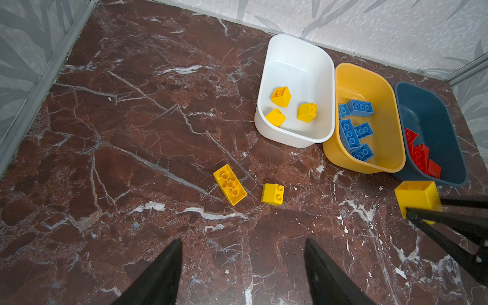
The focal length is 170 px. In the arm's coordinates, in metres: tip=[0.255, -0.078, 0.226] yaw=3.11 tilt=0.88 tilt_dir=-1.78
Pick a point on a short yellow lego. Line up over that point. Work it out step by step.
Short yellow lego: pixel (417, 195)
Going straight down, the gripper lands at: (213, 235)
Error right in the picture: about 0.241 m
Error up in the picture: about 0.044 m
Picture right, in the arm's axes = (cos(yaw), sin(yaw)) = (cos(3.11), sin(3.11)) = (-1.000, 0.032)
Picture up, in the arm's axes = (-sin(yaw), cos(yaw)) = (-0.032, -1.000)
Move = error right * picture right + error up * picture up = 0.241 * (-1.000, 0.032) + 0.044 * (-0.032, -1.000) = (-0.242, -0.036) m
Goal = tip + move = (0.255, -0.078) + (-0.242, -0.036) = (0.013, -0.114) m
Distance to move = sqrt((-0.242)^2 + (-0.036)^2) = 0.245 m
Already lined up (within 0.02 m)? 0.245 >= 0.02, so no
